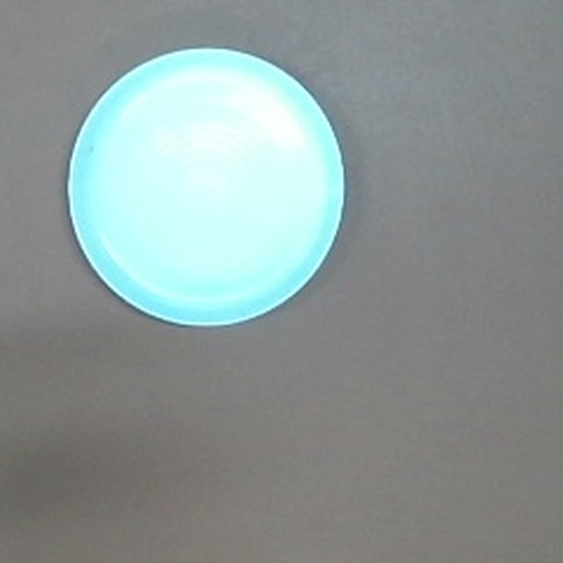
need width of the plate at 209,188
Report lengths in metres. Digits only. 0.189
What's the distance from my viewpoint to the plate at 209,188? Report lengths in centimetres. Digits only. 62.1
